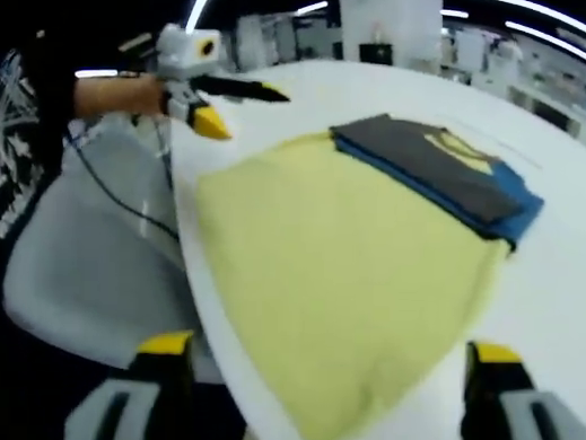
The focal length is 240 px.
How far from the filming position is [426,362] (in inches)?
4.76

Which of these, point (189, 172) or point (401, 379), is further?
point (189, 172)

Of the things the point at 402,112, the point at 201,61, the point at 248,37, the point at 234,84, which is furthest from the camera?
the point at 248,37

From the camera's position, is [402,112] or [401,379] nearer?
[401,379]

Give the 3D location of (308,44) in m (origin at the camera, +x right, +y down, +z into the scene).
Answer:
(0.215, -4.231, 4.581)

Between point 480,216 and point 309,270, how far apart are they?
0.629 feet

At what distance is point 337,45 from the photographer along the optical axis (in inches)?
110.17

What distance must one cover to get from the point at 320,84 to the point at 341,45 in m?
2.840

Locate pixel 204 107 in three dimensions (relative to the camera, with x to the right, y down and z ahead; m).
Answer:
(-0.097, -0.119, 0.222)

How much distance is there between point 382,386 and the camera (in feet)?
0.387

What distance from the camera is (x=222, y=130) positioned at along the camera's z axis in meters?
0.219

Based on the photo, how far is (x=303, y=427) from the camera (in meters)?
0.108

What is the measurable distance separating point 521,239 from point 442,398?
19.2 cm

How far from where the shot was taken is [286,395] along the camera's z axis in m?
0.127

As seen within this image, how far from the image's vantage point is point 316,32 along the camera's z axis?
425.2cm

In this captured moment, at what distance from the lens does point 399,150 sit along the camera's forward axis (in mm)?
316

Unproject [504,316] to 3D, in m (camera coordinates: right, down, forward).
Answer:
(0.168, 0.078, 0.123)

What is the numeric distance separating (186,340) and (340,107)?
0.556 meters

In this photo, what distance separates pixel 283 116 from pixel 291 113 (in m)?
0.026

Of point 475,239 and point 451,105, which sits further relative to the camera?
point 451,105

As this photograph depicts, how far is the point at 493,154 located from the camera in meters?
0.298

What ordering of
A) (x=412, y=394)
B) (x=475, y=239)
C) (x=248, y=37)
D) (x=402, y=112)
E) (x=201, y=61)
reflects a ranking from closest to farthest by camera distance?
(x=412, y=394) → (x=475, y=239) → (x=201, y=61) → (x=402, y=112) → (x=248, y=37)

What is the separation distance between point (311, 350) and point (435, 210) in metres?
0.191
